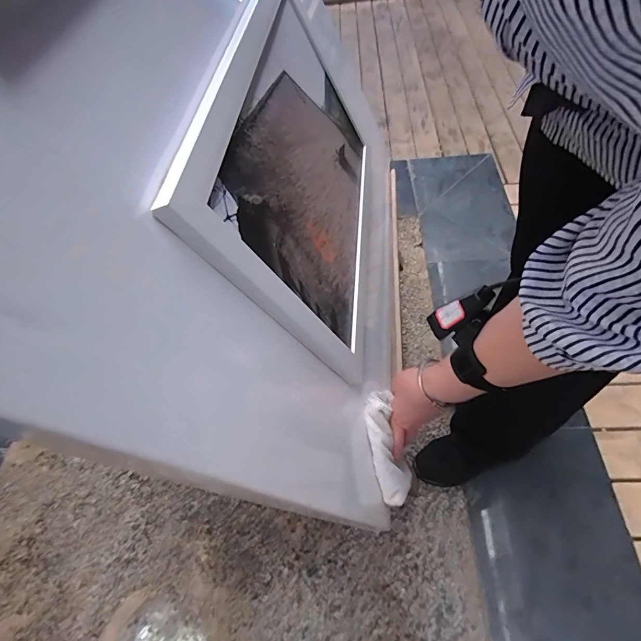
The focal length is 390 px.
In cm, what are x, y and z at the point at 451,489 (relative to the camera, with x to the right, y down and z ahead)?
(27.7, 35.1, 83.8)

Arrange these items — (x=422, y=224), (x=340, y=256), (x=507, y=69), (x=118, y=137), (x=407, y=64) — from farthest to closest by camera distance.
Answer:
1. (x=407, y=64)
2. (x=507, y=69)
3. (x=422, y=224)
4. (x=340, y=256)
5. (x=118, y=137)

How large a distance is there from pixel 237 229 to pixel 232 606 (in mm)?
776

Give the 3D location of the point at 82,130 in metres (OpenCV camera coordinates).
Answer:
(-0.157, -0.127, 0.259)

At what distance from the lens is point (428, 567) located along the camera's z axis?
782 millimetres

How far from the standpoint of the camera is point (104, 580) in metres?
0.841

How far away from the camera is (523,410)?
2.535ft

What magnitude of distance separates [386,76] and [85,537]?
2103mm

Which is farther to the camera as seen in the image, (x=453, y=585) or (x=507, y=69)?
(x=507, y=69)

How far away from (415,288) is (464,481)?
0.524m

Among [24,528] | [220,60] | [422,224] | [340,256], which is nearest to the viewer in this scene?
[220,60]

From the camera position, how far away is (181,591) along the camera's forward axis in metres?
0.802

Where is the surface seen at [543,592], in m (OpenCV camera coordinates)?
(0.404, 0.489, 0.726)

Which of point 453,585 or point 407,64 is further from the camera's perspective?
point 407,64

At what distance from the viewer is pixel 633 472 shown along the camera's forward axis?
2.786ft

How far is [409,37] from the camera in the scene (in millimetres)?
2024

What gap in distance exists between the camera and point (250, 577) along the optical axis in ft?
2.632

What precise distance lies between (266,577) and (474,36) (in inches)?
92.98

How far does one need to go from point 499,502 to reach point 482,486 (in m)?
0.041

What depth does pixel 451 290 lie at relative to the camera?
111.9 centimetres

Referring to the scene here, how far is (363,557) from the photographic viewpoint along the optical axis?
0.801 m

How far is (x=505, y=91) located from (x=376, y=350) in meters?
1.654

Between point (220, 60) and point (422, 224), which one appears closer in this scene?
point (220, 60)
